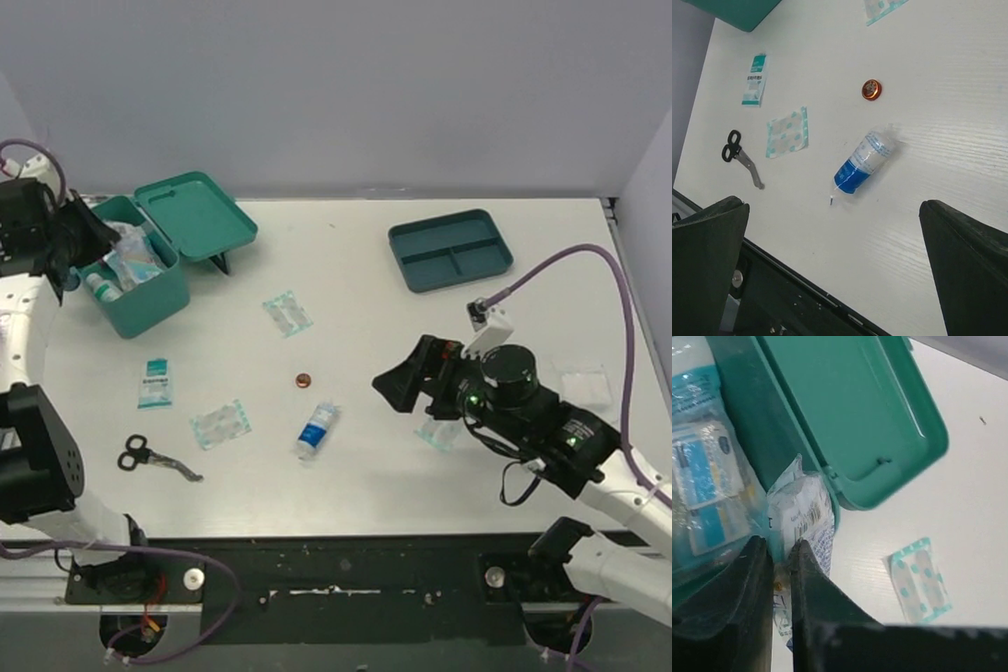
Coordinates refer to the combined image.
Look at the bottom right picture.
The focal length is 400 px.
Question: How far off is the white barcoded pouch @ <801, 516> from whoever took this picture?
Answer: I'd say 0.14 meters.

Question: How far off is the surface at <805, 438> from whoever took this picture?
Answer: I'd say 0.27 meters.

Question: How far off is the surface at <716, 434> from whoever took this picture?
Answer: I'd say 0.29 meters.

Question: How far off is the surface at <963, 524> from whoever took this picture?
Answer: I'd say 0.50 meters.

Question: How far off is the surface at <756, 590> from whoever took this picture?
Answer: I'd say 0.09 meters.

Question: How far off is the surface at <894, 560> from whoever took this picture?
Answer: I'd say 0.44 meters.

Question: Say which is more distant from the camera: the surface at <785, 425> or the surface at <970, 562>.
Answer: I'd go with the surface at <970, 562>.

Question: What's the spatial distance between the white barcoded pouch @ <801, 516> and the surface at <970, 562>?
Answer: Straight line: 0.41 meters.

